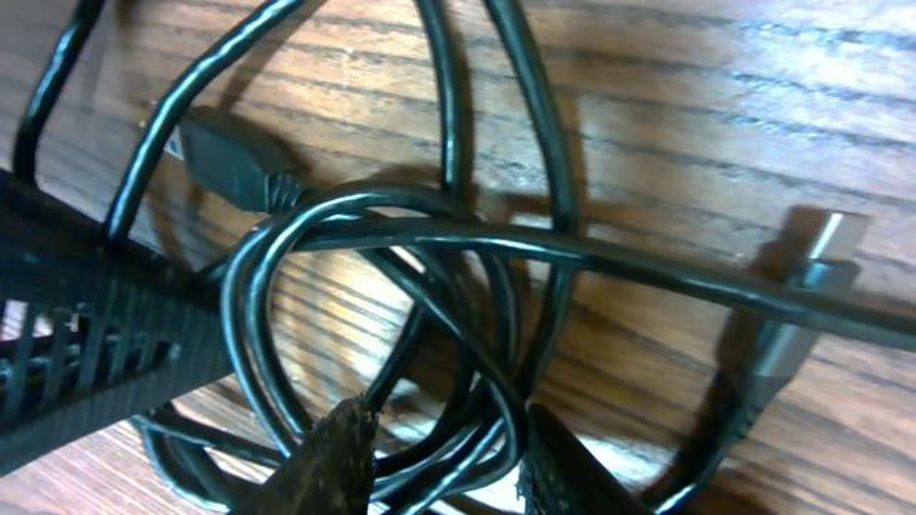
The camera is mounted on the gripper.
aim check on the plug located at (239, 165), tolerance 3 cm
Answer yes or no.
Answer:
No
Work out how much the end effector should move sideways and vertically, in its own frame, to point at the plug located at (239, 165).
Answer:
Left 4.3 cm / up 4.9 cm
